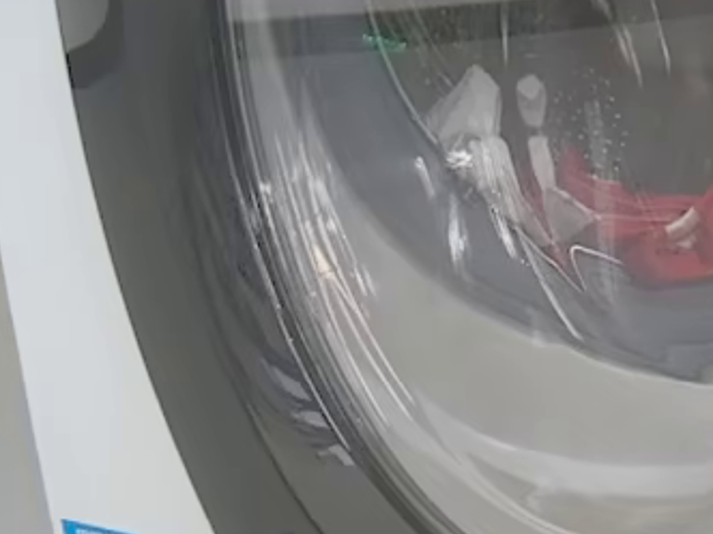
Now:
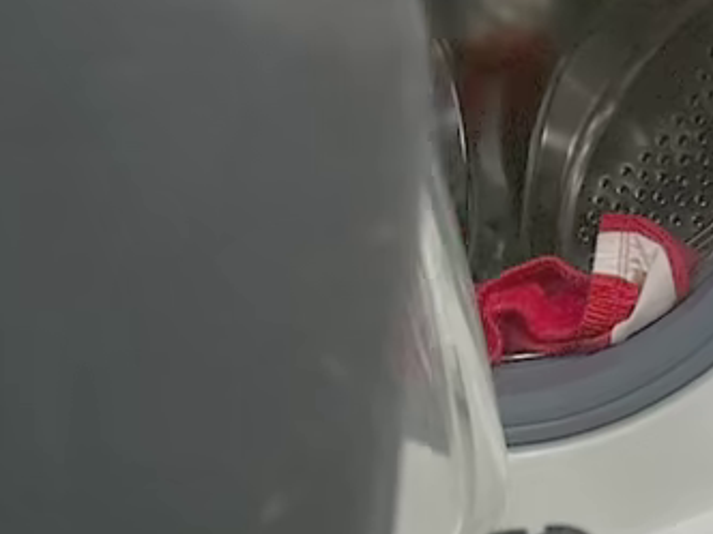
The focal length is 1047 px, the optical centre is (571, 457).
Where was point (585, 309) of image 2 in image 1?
out of view
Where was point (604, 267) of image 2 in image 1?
out of view
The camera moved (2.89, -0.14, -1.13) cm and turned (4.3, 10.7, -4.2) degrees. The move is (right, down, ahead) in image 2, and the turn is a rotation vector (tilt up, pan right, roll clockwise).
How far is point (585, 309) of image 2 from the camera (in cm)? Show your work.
In image 1: out of view, so can't triangulate
Depth by eye ≈ 54.1 cm
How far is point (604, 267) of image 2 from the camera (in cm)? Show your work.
In image 1: out of view, so can't triangulate
Depth by eye ≈ 53.8 cm
